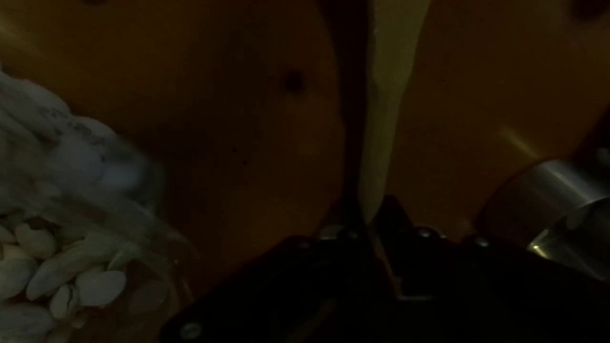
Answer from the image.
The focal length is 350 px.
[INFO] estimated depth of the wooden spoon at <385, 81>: 126 mm
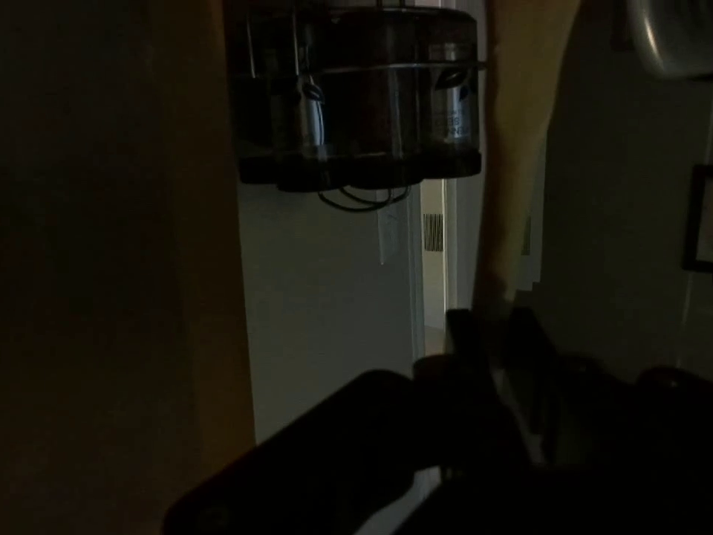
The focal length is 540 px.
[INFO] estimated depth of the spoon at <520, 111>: 124 mm
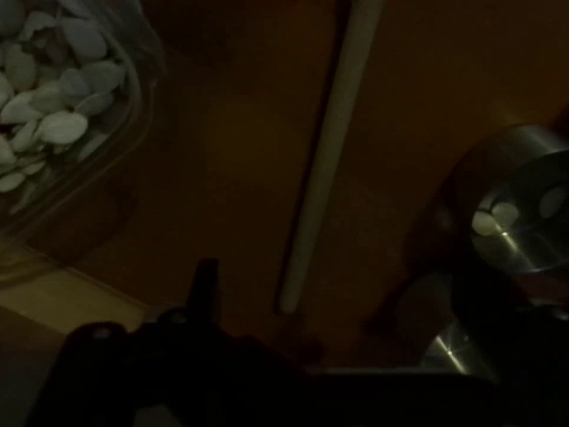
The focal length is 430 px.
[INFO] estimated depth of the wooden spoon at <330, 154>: 221 mm
